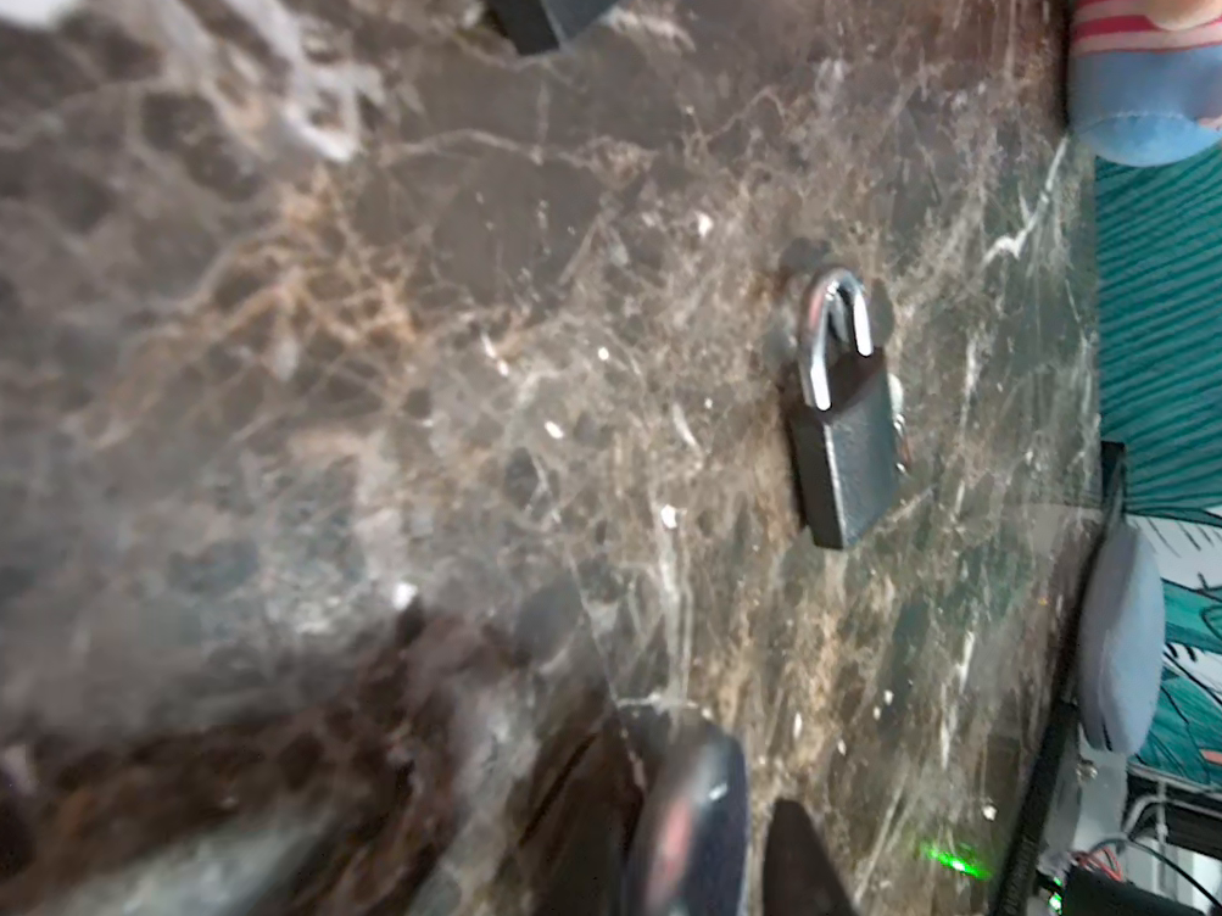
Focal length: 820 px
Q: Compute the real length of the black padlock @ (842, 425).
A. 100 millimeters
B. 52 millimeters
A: B
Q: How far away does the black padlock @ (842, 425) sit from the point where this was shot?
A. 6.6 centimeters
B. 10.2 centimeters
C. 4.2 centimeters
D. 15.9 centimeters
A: D
